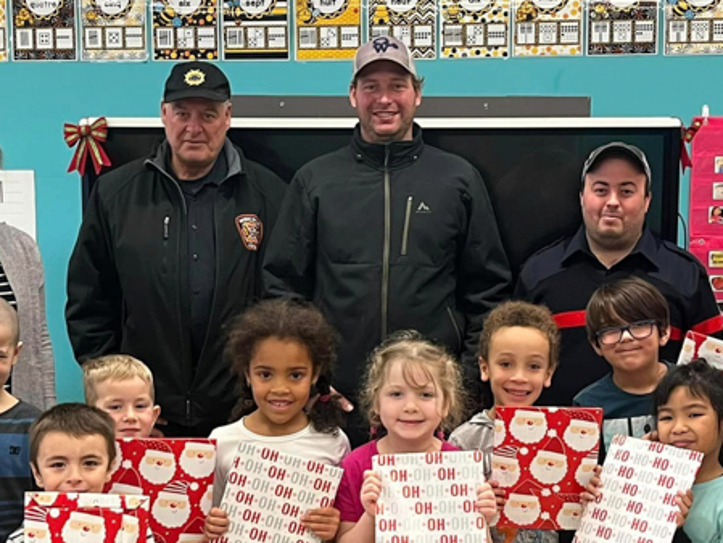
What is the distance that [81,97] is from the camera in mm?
4203

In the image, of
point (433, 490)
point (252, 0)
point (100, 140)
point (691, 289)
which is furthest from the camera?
point (252, 0)

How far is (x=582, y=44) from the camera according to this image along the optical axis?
4.00 m

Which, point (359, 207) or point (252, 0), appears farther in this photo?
point (252, 0)

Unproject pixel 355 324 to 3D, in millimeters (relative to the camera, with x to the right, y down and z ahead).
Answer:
(-20, 167, 3012)

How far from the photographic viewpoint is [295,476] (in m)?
2.15

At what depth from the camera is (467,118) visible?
143 inches

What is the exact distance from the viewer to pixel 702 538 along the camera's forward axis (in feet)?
6.98

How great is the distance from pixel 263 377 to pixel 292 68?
2125mm

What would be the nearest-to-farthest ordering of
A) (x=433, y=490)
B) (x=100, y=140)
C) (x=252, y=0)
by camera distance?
(x=433, y=490) → (x=100, y=140) → (x=252, y=0)

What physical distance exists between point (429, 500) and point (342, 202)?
123cm

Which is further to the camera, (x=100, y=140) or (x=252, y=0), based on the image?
(x=252, y=0)

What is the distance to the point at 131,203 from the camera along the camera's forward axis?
3.21m

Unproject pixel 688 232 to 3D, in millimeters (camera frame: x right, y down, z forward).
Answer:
(1349, -157, 3990)

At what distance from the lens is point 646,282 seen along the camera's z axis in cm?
258

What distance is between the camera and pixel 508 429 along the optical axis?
2.22m

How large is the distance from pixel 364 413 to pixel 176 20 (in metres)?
2.11

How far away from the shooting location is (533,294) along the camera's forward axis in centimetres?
300

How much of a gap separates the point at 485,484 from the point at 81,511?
88 cm

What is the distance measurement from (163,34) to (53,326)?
1.34m

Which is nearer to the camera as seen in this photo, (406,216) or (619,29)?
(406,216)

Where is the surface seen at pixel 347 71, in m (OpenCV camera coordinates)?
(-0.06, -0.83, 4.10)

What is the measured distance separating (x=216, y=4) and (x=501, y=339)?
2371 mm
